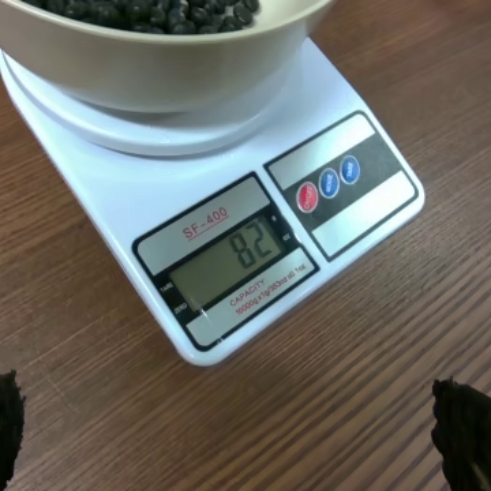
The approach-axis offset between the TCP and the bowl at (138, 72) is 8 cm.
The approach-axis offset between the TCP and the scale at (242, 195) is 12 cm.
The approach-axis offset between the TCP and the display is 11 cm.
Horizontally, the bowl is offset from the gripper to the left.
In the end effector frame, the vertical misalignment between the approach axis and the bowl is 6 cm up.
